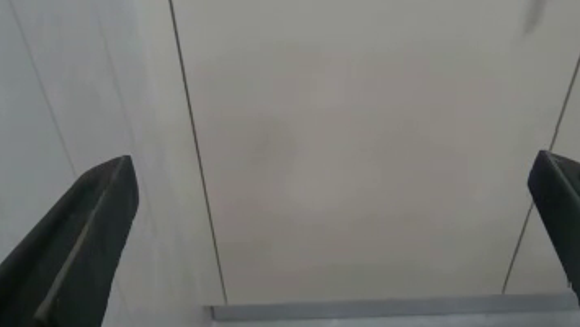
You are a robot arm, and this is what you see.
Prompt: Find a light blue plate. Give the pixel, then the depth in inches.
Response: Light blue plate not visible.

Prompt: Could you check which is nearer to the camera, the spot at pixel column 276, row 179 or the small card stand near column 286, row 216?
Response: Small card stand not visible.

Prompt: Where along the depth axis is the metal plinth strip near column 432, row 309, counting from the camera?
Response: About 33.9 inches.

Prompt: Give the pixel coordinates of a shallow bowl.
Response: Not found.

